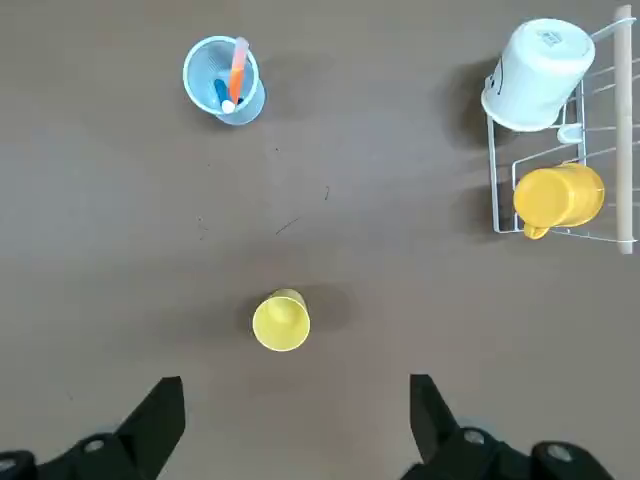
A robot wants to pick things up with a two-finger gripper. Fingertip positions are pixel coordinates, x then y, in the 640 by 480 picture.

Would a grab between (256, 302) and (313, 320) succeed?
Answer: Yes

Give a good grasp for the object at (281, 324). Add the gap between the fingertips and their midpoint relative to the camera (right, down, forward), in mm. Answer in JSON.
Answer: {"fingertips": [[256, 302], [314, 319]], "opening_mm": 90, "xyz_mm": [-53, 102, 572]}

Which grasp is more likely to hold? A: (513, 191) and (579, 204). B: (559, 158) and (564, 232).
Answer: B

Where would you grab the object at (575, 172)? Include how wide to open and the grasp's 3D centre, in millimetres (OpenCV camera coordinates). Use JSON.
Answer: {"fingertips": [[560, 232], [564, 158]], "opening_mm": 85, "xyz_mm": [273, -52, 436]}

